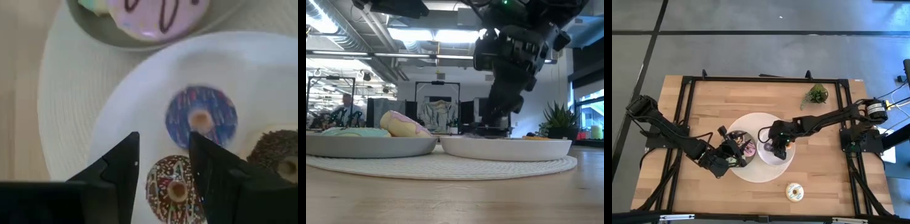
The range from the camera to the purple mini donut seen at (201, 117) is 0.138m.
Of the brown sprinkled mini donut seen at (174, 190) and the point at (149, 43), the more remote from the camera is the point at (149, 43).
The distance from the camera to the dark chocolate mini donut seen at (287, 163) is 0.115m.
The depth of the point at (181, 180) is 0.133m.
The distance between the lens and the point at (267, 152) is 0.119m.
The point at (160, 199) appears at a camera distance of 0.136m.
The depth of the point at (218, 106) is 0.136m.
The picture puts the point at (252, 35) at a depth of 0.130m.
